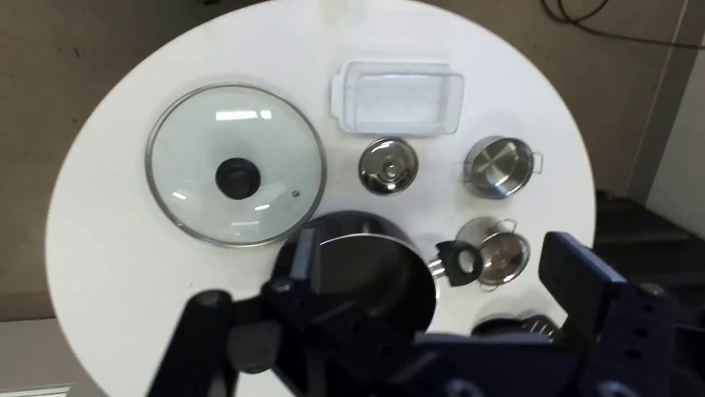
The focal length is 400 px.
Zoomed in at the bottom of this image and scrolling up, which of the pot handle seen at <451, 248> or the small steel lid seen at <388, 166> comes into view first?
The pot handle

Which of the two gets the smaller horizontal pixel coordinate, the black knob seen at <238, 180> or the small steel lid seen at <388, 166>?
The black knob

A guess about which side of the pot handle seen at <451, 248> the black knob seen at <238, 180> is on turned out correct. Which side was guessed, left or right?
Left

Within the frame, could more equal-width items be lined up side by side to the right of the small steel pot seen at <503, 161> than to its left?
No

